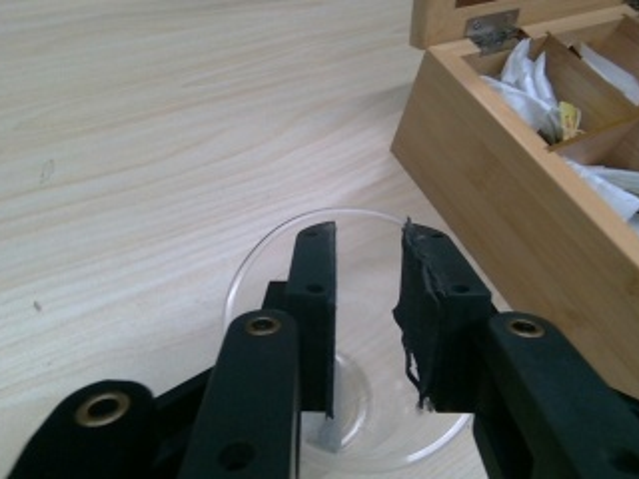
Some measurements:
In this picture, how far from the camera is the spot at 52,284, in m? 0.21 metres
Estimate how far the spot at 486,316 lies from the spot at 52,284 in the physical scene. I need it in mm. 201 millimetres
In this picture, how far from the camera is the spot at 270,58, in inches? 12 inches
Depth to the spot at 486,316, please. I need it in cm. 8 centimetres
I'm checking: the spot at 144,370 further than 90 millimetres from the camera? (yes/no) yes
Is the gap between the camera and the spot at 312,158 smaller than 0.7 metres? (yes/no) yes
